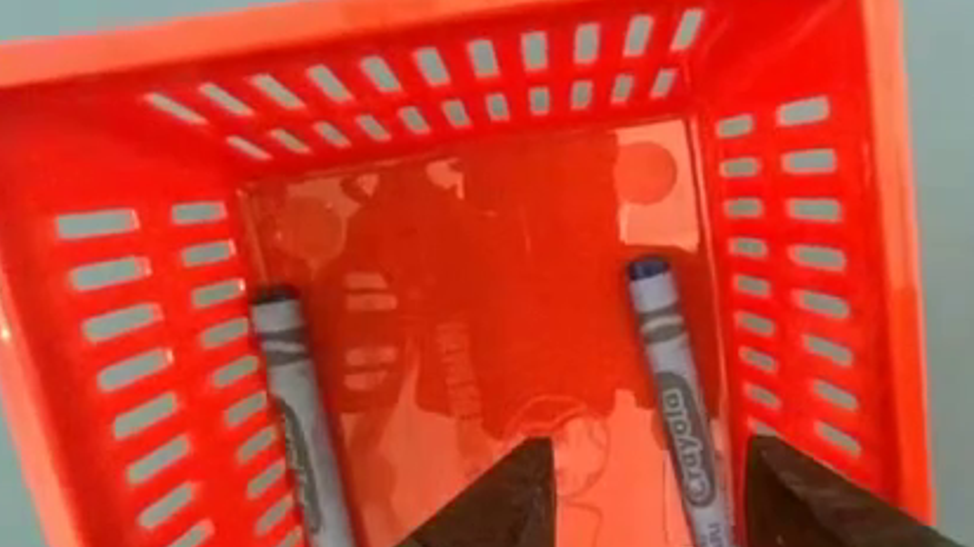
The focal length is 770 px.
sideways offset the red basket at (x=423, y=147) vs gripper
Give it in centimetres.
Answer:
left: 4.0 cm
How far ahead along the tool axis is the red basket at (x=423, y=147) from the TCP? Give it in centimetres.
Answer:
about 4.7 cm
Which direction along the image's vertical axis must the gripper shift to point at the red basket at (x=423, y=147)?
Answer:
up
